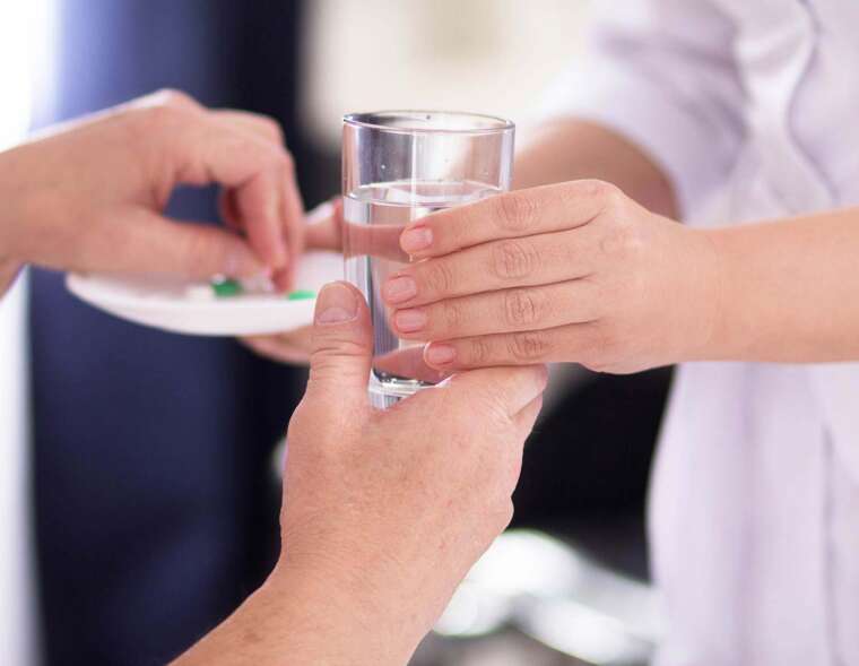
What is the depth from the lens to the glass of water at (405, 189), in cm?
88.7
